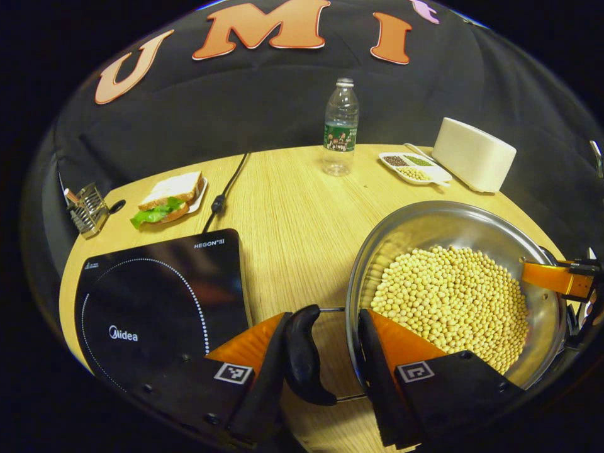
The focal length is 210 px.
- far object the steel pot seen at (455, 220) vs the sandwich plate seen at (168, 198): The sandwich plate.
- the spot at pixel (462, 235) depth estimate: 7.8 inches.
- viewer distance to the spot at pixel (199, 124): 17.8 inches.
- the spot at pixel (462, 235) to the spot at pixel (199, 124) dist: 26.0 inches.
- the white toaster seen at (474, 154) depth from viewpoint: 12.8 inches.
